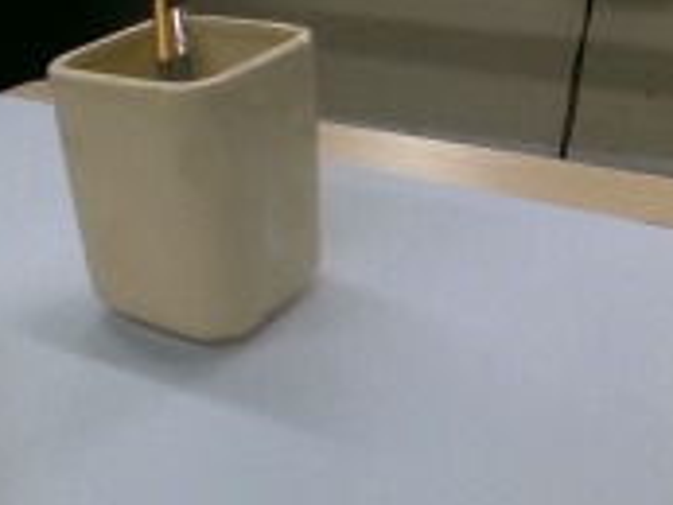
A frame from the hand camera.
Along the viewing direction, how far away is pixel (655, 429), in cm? 29.6 cm
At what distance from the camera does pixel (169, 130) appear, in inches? 11.4 in
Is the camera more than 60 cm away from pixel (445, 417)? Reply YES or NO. NO
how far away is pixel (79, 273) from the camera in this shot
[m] 0.397 m
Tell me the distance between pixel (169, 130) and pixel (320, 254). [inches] 5.3 in
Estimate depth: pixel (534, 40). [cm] 153.6 cm
